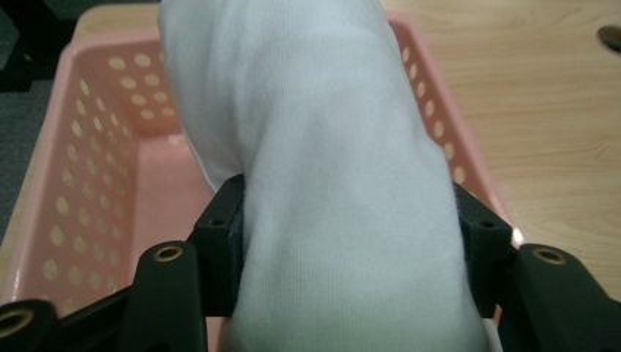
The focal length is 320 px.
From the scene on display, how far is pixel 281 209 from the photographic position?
0.062 m

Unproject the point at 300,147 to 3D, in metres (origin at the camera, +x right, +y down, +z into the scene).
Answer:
(-0.002, -0.006, 0.064)

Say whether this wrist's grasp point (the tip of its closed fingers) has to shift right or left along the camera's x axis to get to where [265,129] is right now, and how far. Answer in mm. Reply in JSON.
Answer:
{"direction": "left", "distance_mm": 20}

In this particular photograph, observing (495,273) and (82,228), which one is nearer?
(495,273)

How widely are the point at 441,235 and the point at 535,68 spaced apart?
1.099 feet

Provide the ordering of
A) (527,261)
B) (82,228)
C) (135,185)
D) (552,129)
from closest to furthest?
1. (527,261)
2. (82,228)
3. (135,185)
4. (552,129)

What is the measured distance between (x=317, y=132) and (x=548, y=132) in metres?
0.292

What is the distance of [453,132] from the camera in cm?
16.8

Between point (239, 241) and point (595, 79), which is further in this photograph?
point (595, 79)

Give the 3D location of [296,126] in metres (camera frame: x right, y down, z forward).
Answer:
(-0.003, -0.010, 0.066)

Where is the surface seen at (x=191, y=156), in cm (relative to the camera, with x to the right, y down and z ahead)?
(-9.2, -1.5, 24.3)

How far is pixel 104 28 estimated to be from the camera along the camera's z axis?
0.991 ft

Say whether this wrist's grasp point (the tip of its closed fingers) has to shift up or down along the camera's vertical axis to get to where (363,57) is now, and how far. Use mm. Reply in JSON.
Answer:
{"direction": "up", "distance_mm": 35}

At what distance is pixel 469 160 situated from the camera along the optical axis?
159 mm

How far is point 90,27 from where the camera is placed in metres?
0.302

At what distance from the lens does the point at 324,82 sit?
0.069m

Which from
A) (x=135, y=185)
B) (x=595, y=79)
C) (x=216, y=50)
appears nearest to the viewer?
(x=216, y=50)

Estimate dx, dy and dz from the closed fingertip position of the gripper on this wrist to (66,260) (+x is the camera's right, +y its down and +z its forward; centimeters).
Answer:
(-12.3, 3.2, 3.4)

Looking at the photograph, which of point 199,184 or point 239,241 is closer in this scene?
point 239,241

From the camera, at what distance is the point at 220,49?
9.2cm

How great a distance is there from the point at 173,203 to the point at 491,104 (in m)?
0.278

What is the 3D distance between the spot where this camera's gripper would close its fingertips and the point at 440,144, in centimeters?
9.6

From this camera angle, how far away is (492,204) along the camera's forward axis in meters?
0.146

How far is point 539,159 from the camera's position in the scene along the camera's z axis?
0.258m

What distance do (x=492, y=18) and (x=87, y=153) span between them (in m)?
0.391

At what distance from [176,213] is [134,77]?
94mm

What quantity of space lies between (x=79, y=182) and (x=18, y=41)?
142.6cm
